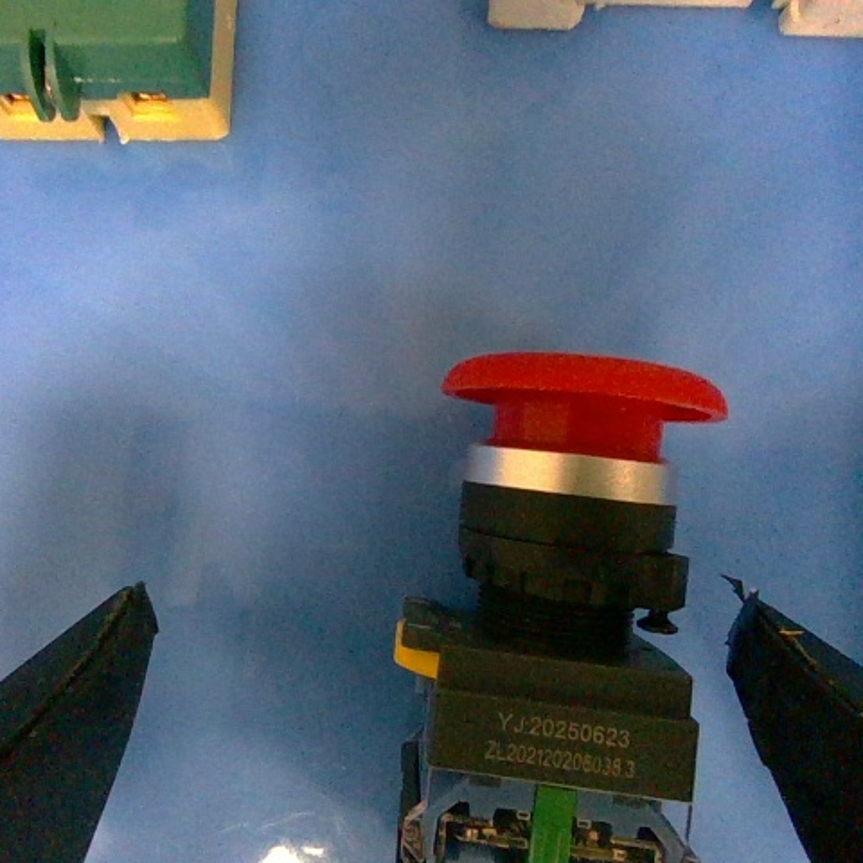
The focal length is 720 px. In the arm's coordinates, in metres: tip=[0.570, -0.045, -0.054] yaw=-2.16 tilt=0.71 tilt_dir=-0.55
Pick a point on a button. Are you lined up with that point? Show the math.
Button: pixel (565, 538)
Going straight down, the gripper lands at: (430, 593)
Error right in the picture: about 0.014 m
Error up in the picture: about 0.007 m
Picture right, in the arm's axes = (cos(yaw), sin(yaw)) = (cos(-2.16), sin(-2.16)) = (-0.556, -0.831)
Picture up, in the arm's axes = (-sin(yaw), cos(yaw)) = (0.831, -0.556)
Move = error right * picture right + error up * picture up = 0.014 * (-0.556, -0.831) + 0.007 * (0.831, -0.556) = (-0.002, -0.016) m
Target = tip + move = (0.570, -0.045) + (-0.002, -0.016) = (0.568, -0.061) m
Length of the move = sqrt((-0.002)^2 + (-0.016)^2) = 0.016 m
Lined up (within 0.02 m)? 0.016 < 0.02, so yes
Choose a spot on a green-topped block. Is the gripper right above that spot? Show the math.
Green-topped block: pixel (65, 45)
Going straight down, the gripper lands at: (430, 593)
Error right in the picture: about -0.052 m
Error up in the picture: about 0.075 m
Picture right, in the arm's axes = (cos(yaw), sin(yaw)) = (cos(-2.16), sin(-2.16)) = (-0.556, -0.831)
Picture up, in the arm's axes = (-sin(yaw), cos(yaw)) = (0.831, -0.556)
Move = error right * picture right + error up * picture up = -0.052 * (-0.556, -0.831) + 0.075 * (0.831, -0.556) = (0.091, 0.002) m
Target = tip + move = (0.570, -0.045) + (0.091, 0.002) = (0.661, -0.043) m
Length of the move = sqrt(0.091^2 + 0.002^2) = 0.091 m
Lined up (within 0.02 m)? 0.091 >= 0.02, so no
